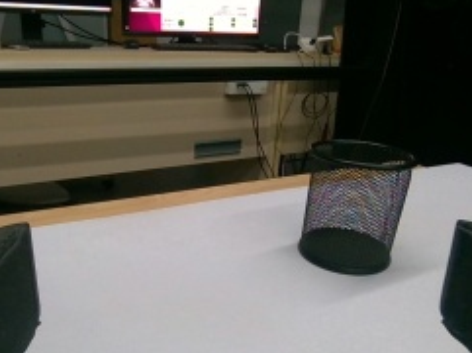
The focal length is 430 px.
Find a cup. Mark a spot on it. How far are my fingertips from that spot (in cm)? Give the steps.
Where the fingertips would meet: pixel (231, 236), depth ≈ 11.2 cm
Cup: pixel (361, 169), depth ≈ 32.5 cm
Forward = object depth − fingertip depth = 32.5 − 11.2 = 21.3 cm
Right of the fingertips ≈ 12.0 cm
Down from the fingertips ≈ -3.8 cm
Total distance = √(forward² + right² + down²) = √(21.3² + 12.0² + (-3.8)²) = 24.7 cm
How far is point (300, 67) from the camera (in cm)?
135.4
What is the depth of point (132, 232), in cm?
42.8
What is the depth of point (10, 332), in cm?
8.0
